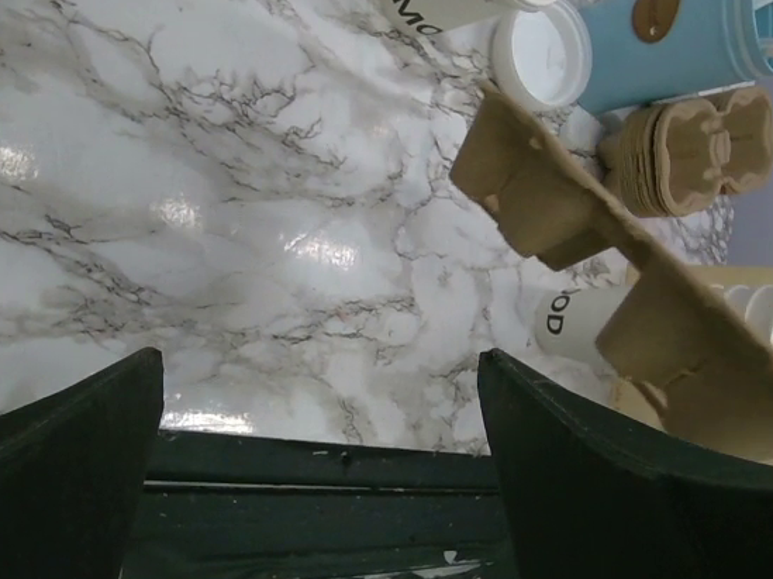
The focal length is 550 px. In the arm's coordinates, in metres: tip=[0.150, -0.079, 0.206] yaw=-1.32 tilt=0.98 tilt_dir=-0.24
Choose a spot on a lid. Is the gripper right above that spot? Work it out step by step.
Lid: at (542, 48)
Going straight down, the gripper lands at: (130, 309)
Error right in the image ≈ 0.333 m
Error up in the image ≈ 0.208 m
Image right, in the arm's axes = (cos(yaw), sin(yaw)) = (cos(-1.32), sin(-1.32)) = (0.248, -0.969)
Image up, in the arm's axes = (-sin(yaw), cos(yaw)) = (0.969, 0.248)
Move = error right · image right + error up · image up = 0.333 · (0.248, -0.969) + 0.208 · (0.969, 0.248) = (0.284, -0.271) m
Goal = tip + move = (0.150, -0.079) + (0.284, -0.271) = (0.434, -0.350) m
Length of the move = √(0.284² + (-0.271)²) = 0.393 m
Lined up (within 0.02 m)? 0.393 ≥ 0.02, so no
